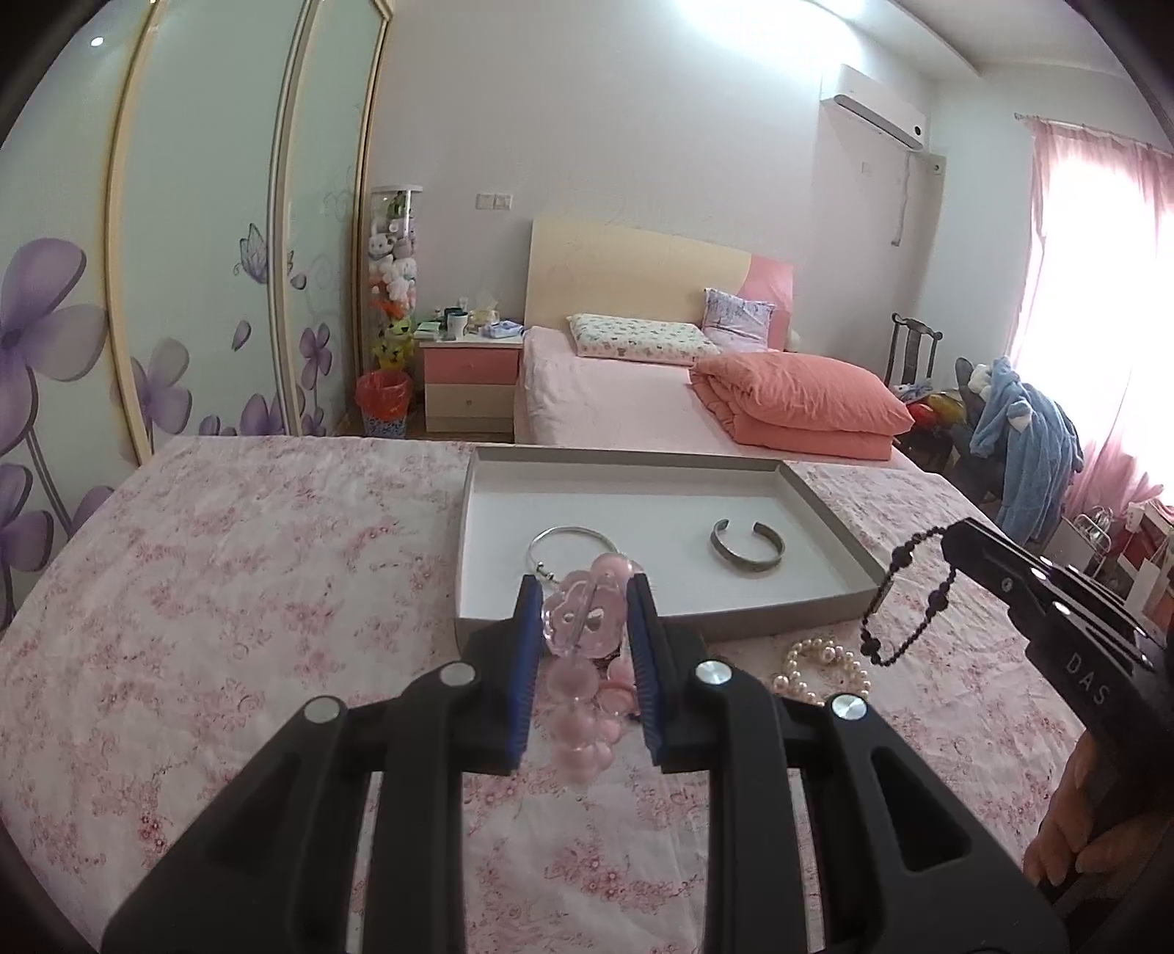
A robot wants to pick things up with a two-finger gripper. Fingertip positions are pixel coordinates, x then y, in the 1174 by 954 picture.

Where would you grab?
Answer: [[701, 529], [791, 565]]

